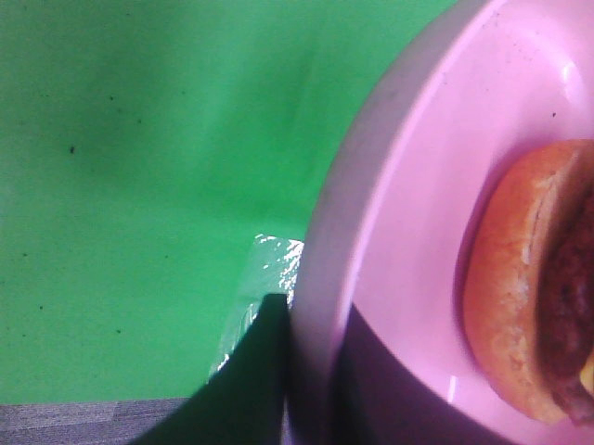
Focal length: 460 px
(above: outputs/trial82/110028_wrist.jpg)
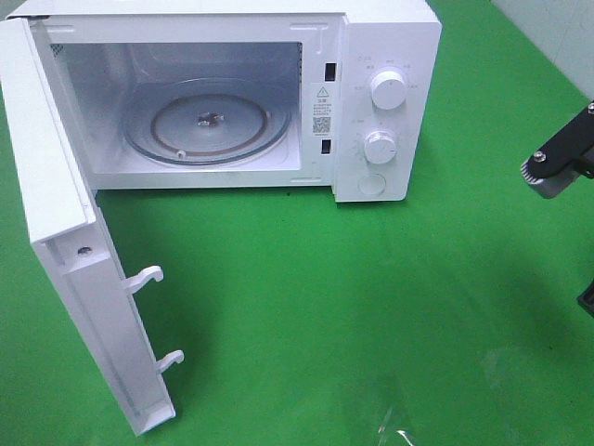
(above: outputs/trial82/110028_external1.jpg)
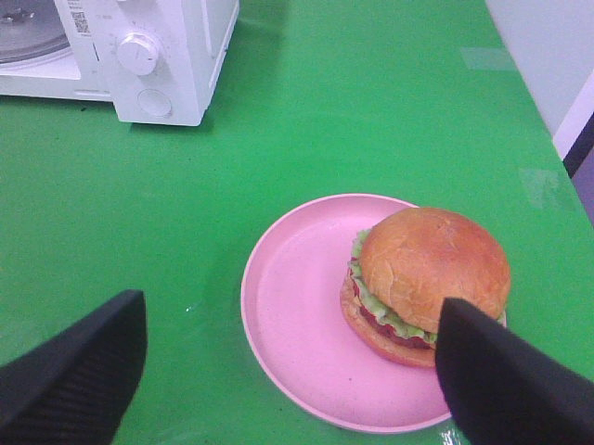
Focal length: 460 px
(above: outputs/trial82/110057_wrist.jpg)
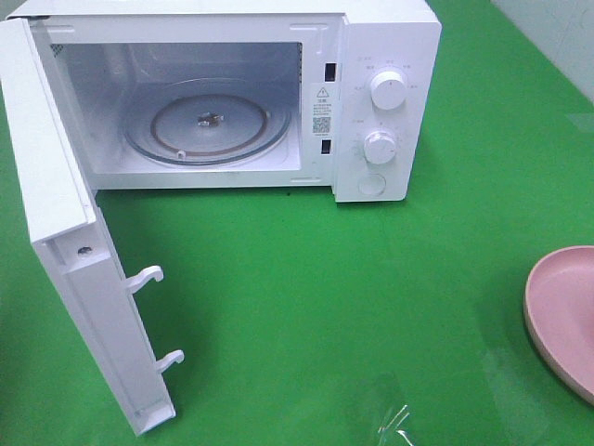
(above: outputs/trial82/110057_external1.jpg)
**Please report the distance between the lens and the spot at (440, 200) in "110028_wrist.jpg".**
About 14.7 centimetres

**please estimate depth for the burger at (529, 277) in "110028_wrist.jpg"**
About 14.7 centimetres

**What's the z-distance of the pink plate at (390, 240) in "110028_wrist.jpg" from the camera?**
About 13.5 centimetres

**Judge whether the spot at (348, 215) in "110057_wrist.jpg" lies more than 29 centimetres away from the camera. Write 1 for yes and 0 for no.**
1

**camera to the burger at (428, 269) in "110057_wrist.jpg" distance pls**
About 31.7 centimetres

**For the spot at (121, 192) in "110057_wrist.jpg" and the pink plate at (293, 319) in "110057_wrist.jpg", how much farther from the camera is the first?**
About 9.0 centimetres

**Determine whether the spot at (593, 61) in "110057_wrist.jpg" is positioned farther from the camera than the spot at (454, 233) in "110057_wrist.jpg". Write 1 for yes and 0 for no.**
1

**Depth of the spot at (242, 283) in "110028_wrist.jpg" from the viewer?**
About 29.8 centimetres

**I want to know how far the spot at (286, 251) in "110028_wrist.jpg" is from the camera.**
About 31.5 centimetres

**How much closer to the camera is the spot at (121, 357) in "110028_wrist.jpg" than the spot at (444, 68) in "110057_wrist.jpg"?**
38.9 centimetres

